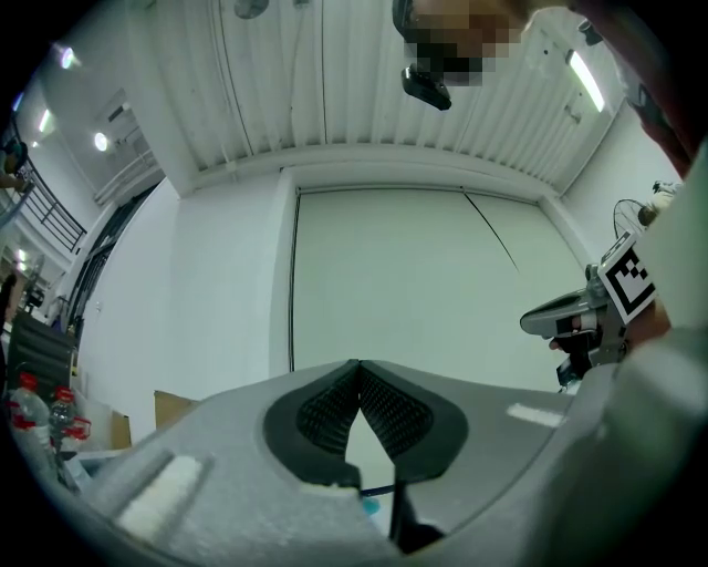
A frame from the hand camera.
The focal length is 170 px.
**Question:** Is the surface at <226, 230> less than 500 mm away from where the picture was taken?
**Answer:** No.

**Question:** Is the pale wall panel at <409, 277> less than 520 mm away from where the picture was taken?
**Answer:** No.

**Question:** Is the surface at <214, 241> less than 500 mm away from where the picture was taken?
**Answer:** No.

